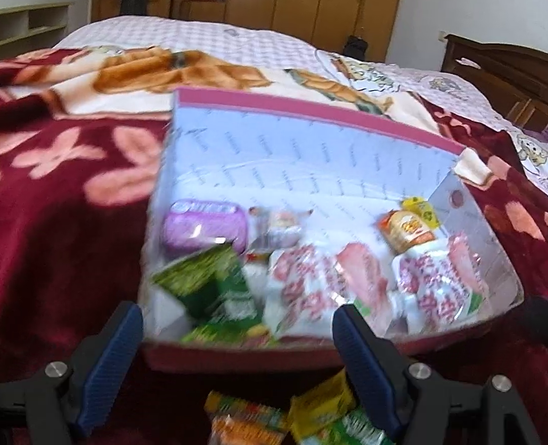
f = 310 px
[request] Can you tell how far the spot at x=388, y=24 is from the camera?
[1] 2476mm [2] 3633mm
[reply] [1]
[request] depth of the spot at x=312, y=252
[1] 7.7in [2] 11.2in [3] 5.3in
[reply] [1]
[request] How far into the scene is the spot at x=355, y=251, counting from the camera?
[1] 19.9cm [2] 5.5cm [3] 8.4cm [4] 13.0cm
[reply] [1]
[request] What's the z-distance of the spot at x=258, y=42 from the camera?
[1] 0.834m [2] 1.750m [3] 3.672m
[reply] [1]
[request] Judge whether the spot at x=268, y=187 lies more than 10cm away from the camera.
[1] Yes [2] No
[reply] [1]
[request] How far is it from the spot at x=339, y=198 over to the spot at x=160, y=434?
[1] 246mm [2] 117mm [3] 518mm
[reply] [1]
